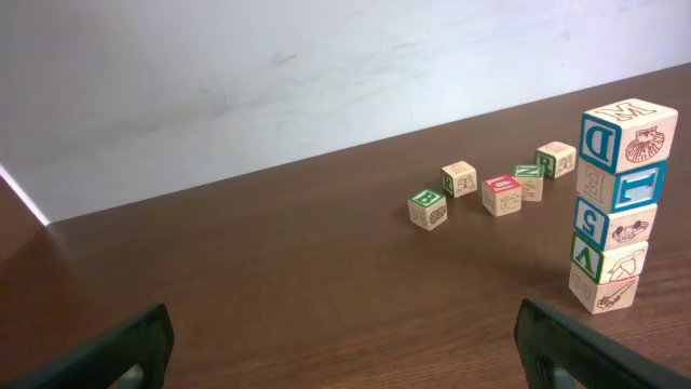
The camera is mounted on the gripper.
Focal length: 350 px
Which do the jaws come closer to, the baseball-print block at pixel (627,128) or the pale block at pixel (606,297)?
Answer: The baseball-print block sits closer.
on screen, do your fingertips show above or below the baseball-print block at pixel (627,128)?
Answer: In the photo, the fingertips are below the baseball-print block at pixel (627,128).
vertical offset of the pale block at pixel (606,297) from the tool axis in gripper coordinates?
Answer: For the arm to point straight at the pale block at pixel (606,297), its up/down shift in the gripper's frame is 104 mm down.
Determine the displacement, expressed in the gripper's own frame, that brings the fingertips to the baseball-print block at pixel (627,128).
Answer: Move the gripper 147 mm to the right, 24 mm up and 108 mm forward.
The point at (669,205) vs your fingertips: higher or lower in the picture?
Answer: The point at (669,205) is higher in the picture.
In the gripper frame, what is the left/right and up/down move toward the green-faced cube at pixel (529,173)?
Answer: To center the green-faced cube at pixel (529,173) on the tool axis, the gripper moves 198 mm to the right and 73 mm down.
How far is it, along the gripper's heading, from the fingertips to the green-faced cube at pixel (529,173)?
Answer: It's 280 mm.
